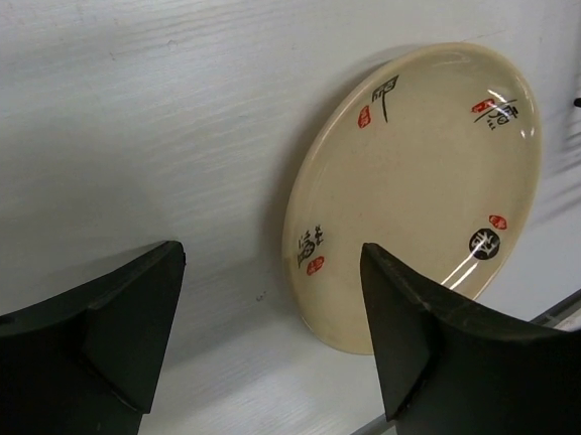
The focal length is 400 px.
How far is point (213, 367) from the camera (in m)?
0.18
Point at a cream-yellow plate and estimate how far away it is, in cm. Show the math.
Position in the image: (423, 182)
Endpoints: (316, 335), (507, 60)
Size in pixels = sqrt((507 - 316)**2 + (335 - 60)**2) = 335 px
Physical size ~ 14.8 cm
Depth = focal length * physical size / size in pixels = 400 * 14.8 / 335 = 17.7 cm
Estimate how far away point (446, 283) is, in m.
0.23
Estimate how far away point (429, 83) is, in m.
0.17
